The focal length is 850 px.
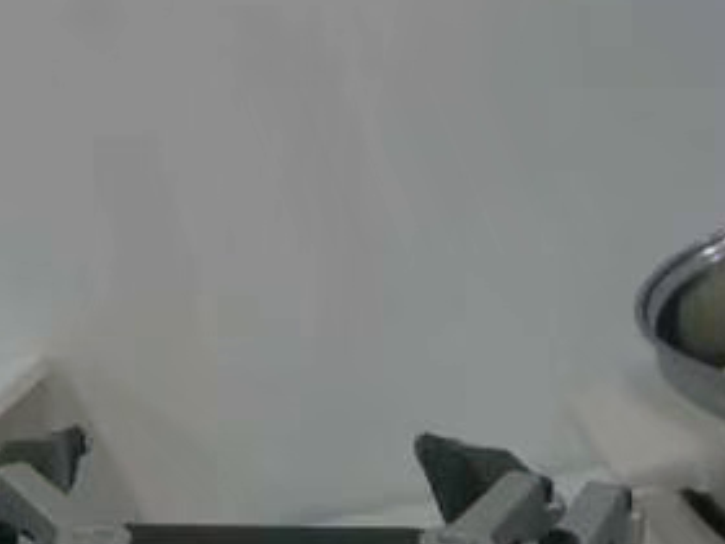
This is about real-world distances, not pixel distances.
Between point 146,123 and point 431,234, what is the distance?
0.254 m

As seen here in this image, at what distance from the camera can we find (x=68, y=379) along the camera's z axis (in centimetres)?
74.7

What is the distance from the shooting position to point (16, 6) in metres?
0.683

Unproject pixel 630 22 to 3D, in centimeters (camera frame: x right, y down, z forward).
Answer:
(19.6, -18.7, 66.8)

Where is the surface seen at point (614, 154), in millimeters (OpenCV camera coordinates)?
(189, -91, 689)

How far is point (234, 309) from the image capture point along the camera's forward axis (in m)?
0.728

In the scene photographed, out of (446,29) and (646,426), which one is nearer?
(646,426)

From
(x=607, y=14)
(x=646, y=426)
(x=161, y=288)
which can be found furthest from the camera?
(x=161, y=288)

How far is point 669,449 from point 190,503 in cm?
52.8

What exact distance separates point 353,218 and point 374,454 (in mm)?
204

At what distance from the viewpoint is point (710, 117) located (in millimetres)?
678

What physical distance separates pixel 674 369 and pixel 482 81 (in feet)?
1.225

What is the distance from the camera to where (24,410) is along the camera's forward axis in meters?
0.755

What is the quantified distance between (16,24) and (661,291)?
54.9 cm

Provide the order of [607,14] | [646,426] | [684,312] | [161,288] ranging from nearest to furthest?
[646,426] → [684,312] → [607,14] → [161,288]

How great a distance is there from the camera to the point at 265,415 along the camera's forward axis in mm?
746

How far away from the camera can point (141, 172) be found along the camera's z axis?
70.7 cm

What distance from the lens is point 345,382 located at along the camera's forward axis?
2.418 feet

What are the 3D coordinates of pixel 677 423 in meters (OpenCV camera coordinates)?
(0.116, 0.056, 0.346)

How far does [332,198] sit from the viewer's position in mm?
706

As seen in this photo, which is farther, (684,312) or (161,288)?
(161,288)

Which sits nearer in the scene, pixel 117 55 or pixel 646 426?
pixel 646 426

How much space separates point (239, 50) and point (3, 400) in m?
0.341
